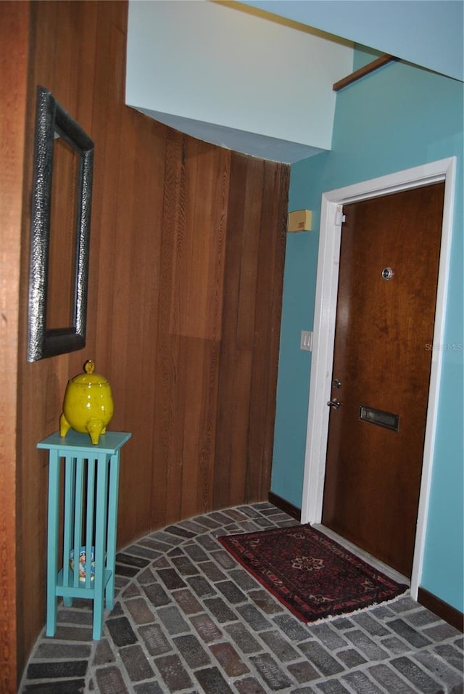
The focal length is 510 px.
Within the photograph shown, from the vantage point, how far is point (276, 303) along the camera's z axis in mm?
3500

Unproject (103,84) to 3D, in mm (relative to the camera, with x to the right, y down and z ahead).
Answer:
(-587, -1195, 2330)

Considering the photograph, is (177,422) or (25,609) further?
(177,422)

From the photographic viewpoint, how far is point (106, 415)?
210 cm

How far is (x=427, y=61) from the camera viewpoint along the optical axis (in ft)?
6.25

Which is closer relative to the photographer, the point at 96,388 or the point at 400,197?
the point at 96,388

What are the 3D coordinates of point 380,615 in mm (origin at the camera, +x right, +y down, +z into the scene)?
(678, 1222, 2324)

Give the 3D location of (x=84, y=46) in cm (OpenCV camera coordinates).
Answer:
(-62, -127, 216)

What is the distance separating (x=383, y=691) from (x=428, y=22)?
2430 millimetres

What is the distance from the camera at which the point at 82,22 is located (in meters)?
2.13

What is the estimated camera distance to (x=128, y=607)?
2.26 m

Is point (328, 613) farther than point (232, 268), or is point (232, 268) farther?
point (232, 268)

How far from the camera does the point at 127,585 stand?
2.44 meters

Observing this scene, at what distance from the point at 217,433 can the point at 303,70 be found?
2.25 meters

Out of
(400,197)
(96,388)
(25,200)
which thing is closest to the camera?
(25,200)

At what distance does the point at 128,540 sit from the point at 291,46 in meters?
2.94

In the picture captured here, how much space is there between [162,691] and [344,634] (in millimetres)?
822

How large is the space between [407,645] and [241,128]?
2632 mm

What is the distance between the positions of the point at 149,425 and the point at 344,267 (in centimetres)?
148

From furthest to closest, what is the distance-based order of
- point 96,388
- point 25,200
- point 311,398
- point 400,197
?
1. point 311,398
2. point 400,197
3. point 96,388
4. point 25,200

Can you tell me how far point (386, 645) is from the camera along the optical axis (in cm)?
212

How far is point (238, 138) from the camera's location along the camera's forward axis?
2957 mm

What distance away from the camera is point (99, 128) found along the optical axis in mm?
2334
